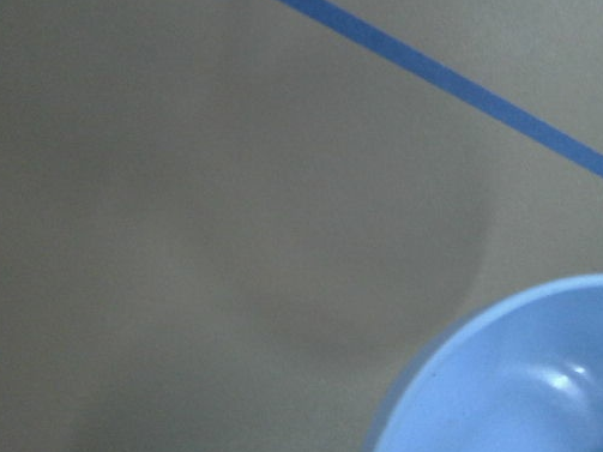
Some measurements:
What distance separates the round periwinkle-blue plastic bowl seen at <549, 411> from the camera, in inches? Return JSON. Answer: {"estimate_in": 7.7}
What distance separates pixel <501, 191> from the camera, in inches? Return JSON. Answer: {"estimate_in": 10.1}
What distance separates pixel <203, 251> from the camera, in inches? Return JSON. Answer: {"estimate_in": 9.2}
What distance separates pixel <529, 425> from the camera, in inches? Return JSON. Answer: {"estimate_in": 7.7}
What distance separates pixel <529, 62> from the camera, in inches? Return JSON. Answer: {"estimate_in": 9.9}
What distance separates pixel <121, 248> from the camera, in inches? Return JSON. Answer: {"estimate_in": 9.0}
